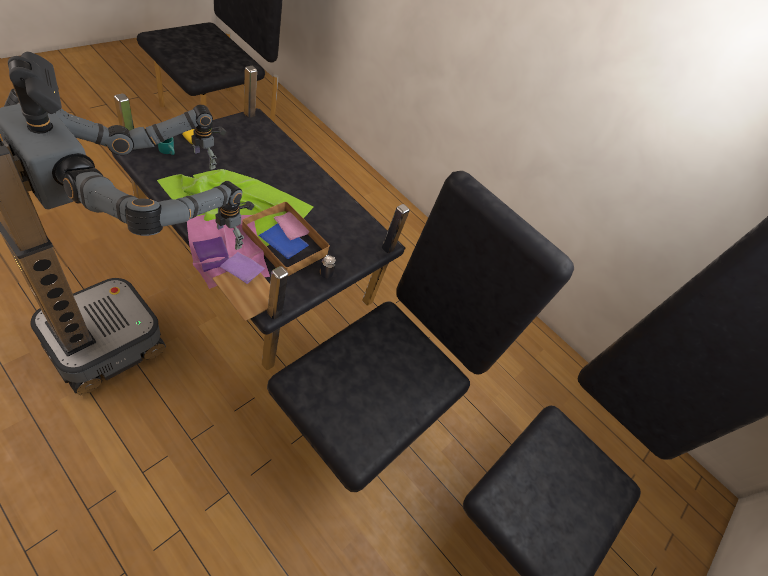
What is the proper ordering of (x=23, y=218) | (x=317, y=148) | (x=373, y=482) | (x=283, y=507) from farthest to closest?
(x=317, y=148) > (x=373, y=482) > (x=283, y=507) > (x=23, y=218)

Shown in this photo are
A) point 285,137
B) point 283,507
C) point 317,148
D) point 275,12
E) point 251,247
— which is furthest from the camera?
point 317,148

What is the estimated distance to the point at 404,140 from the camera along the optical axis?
3536mm

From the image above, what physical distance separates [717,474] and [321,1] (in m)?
4.091

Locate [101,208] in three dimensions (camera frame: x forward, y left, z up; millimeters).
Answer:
(1433, 836, 235)

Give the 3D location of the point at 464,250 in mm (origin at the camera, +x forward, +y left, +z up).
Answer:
(1989, -331, 154)

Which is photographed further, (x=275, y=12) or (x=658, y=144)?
(x=275, y=12)

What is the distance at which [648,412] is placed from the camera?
216.4 cm

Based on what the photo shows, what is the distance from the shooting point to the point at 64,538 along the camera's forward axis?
1.992 m

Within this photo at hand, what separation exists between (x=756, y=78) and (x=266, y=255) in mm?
2160

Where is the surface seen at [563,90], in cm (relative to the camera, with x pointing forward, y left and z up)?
(256.3, -95.0, 104.6)

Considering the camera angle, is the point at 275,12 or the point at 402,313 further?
the point at 275,12

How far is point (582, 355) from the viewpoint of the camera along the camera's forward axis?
326.3 cm

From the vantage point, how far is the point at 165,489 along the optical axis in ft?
7.180

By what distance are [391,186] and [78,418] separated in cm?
258.3

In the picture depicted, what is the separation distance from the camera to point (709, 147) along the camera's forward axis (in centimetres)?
221.2

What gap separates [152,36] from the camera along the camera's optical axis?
323.7 centimetres

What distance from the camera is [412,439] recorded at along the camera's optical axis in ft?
6.940

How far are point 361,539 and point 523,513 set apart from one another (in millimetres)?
781

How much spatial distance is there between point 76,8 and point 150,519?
12.389ft

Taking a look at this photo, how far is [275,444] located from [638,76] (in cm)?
250.0

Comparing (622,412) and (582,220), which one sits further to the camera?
(582,220)

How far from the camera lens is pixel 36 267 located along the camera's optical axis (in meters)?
1.744
